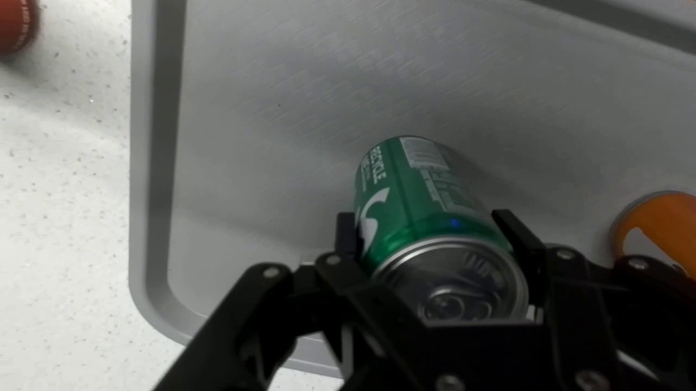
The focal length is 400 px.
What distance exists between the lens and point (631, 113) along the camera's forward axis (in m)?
0.225

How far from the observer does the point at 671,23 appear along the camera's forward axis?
191 mm

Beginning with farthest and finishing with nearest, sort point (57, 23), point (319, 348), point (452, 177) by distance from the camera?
point (319, 348)
point (57, 23)
point (452, 177)

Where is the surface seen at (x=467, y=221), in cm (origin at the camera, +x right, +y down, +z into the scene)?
(3.9, 1.0, 13.2)

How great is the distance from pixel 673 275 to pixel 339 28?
6.84 inches

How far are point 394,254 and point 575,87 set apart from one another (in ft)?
0.531

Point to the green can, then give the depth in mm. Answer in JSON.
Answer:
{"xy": [413, 190], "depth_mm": 152}

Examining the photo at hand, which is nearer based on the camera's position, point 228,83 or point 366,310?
point 366,310

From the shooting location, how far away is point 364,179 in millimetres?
189

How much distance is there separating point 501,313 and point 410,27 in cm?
14.6

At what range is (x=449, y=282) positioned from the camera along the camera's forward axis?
5.18 inches

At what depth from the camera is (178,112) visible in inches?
9.00

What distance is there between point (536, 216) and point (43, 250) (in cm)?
33.9

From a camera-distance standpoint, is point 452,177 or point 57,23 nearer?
point 452,177

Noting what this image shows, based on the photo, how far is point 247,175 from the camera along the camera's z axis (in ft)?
0.811

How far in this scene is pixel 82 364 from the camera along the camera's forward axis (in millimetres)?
336

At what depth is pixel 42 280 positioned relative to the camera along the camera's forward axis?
11.55 inches

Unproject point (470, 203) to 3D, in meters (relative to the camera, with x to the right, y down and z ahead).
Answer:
(0.044, 0.005, 0.146)
